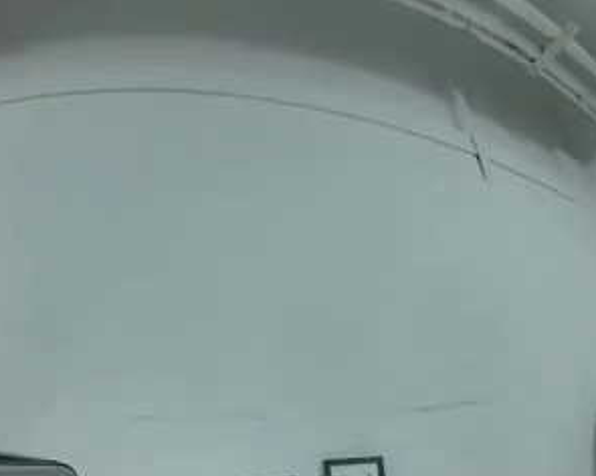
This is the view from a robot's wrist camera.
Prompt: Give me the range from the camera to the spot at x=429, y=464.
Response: 64 cm.

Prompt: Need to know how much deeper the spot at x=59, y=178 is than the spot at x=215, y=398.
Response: 18 cm.

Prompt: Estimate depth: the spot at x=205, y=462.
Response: 54 cm.

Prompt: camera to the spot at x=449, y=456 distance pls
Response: 66 cm.

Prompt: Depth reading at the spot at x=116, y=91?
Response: 101 cm.

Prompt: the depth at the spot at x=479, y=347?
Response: 86 cm.

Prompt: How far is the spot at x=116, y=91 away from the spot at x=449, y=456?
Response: 161 cm.

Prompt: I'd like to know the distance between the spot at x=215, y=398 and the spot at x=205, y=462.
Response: 15 cm.

